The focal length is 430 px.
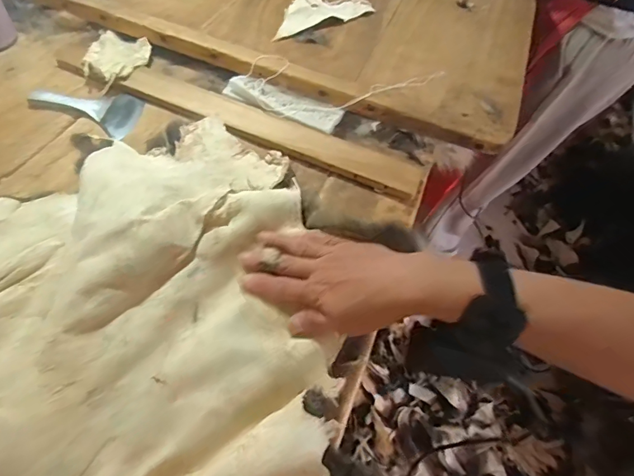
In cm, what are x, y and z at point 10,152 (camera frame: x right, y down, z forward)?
(-36.0, -9.9, 46.6)

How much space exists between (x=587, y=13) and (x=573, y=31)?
34 mm

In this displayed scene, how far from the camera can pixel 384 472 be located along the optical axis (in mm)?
1208

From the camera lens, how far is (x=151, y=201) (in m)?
0.393

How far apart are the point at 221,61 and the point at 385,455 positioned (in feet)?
3.561

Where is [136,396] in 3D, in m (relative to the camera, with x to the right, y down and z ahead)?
(-0.140, 0.121, 0.332)

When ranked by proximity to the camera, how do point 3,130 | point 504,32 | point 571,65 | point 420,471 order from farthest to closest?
point 420,471 > point 571,65 > point 504,32 > point 3,130

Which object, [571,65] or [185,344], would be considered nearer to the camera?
[185,344]

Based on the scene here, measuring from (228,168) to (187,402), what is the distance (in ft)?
0.794

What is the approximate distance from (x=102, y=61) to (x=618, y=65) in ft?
2.814

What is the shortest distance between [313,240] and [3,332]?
0.272 meters

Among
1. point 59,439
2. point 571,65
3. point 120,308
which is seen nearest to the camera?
point 59,439

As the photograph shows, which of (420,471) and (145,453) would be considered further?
(420,471)

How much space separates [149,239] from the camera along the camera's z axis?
376 millimetres

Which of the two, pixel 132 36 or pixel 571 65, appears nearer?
pixel 132 36

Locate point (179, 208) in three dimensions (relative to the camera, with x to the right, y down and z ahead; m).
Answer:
(-0.131, -0.028, 0.397)

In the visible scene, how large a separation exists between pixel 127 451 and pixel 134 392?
0.129ft

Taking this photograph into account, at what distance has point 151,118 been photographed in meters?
0.516

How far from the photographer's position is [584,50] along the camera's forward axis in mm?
781

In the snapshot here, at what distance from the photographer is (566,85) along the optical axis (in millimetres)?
837

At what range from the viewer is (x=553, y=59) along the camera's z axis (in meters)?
0.809

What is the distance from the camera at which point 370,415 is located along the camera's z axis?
123.1cm

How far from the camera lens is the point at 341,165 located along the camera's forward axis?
0.499m
